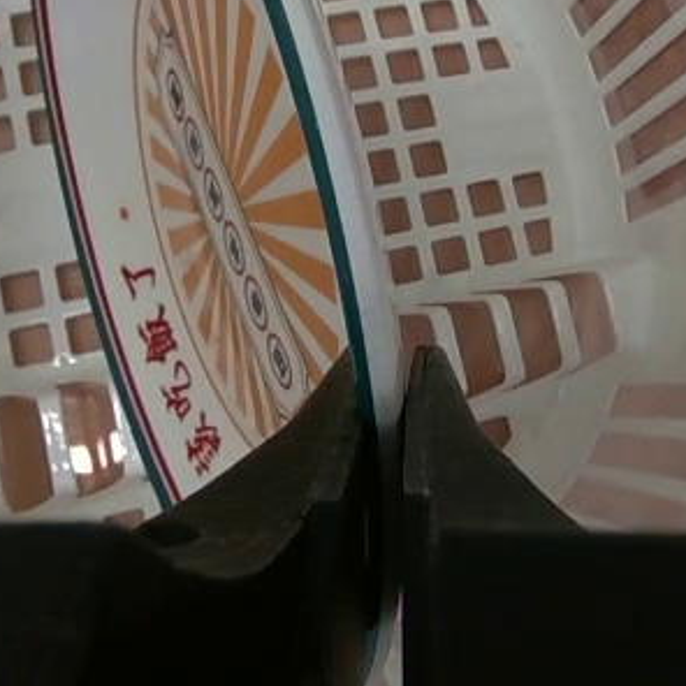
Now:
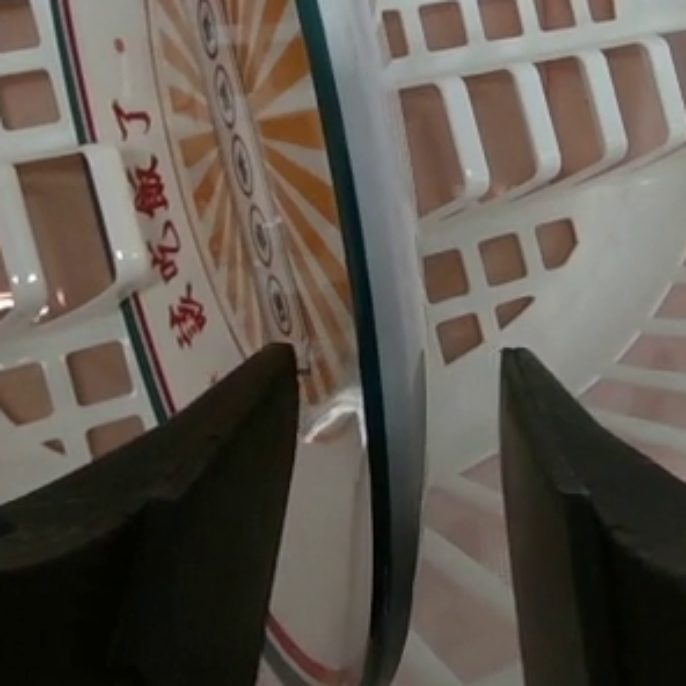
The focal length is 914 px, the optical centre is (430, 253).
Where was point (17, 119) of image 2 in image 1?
[81, 346]
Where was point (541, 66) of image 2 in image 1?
[455, 310]
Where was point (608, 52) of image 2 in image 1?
[514, 295]
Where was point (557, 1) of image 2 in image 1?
[500, 240]
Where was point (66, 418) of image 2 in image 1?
hidden
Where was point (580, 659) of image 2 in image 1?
on the gripper
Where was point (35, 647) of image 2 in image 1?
on the gripper
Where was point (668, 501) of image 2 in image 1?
on the gripper
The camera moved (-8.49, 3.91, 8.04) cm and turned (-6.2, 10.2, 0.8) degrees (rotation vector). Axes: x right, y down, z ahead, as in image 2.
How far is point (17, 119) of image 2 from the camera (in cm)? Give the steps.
In image 1: (81, 346)
Lens distortion: small
Corrected for the turn = (81, 346) rotated by (6.2, -10.2, -0.8) degrees = (-118, 257)
Disparity in y = 257 - 119 = 138 px
Pixels from centre = 257 - 253 = 4 px
Depth = (focal length · move down - pixels from centre · move ahead) / disparity = (914 · 3.91 - 4 · 8.04) / 138 = (3573.74 - 32.16) / 138 = 3541.58 / 138 = 25.7 cm
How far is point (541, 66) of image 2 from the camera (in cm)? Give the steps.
In image 1: (455, 310)
Lens distortion: small
Corrected for the turn = (455, 310) rotated by (6.2, -10.2, -0.8) degrees = (291, 212)
Disparity in x = 291 - 541 = -250 px
Pixels from centre = 291 - 430 = -139 px
Depth = (focal length · move right - pixels from centre · move ahead) / disparity = (914 · (-8.49) - (-139) · 8.04) / (-250) = (-7759.86 - (-1117.56)) / (-250) = -6642.3 / (-250) = 26.6 cm
